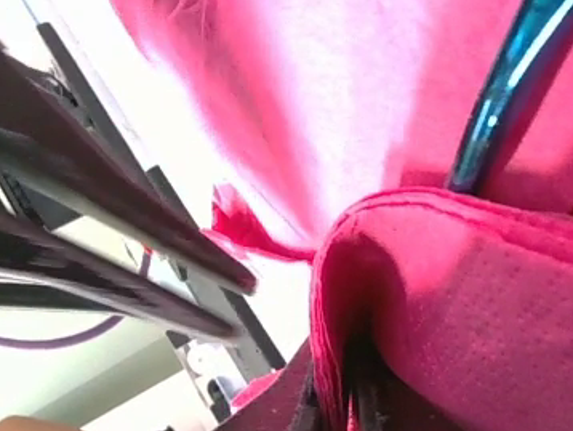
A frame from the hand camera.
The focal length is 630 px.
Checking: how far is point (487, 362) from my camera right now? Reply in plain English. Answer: Point (487, 362) sits about 8.5 centimetres away.
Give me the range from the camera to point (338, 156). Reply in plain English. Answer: That's 11.5 centimetres.
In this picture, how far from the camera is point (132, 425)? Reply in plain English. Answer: It's about 210.5 centimetres away.
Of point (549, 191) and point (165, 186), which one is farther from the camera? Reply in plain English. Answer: Point (165, 186) is the farther one.
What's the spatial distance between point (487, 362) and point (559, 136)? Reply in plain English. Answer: Around 3.6 centimetres, point to point.
